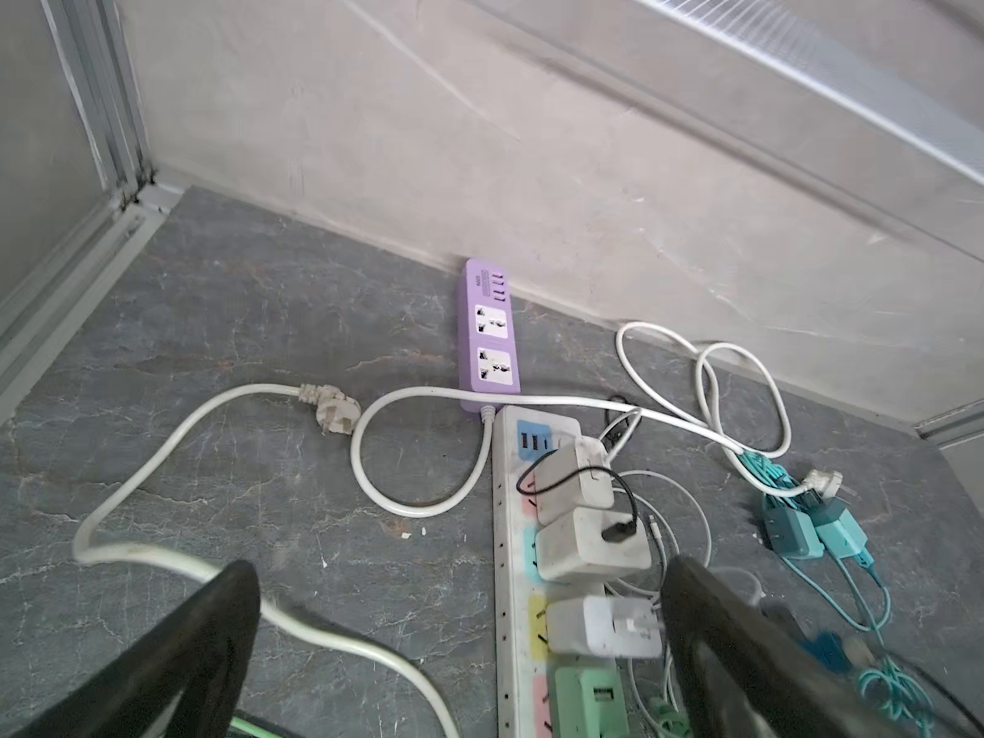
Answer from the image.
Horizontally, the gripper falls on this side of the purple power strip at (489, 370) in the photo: left
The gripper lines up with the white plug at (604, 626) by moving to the right.
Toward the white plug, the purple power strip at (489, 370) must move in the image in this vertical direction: down.
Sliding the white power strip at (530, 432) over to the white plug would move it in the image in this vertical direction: down.
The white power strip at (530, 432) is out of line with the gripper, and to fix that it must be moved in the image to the left.
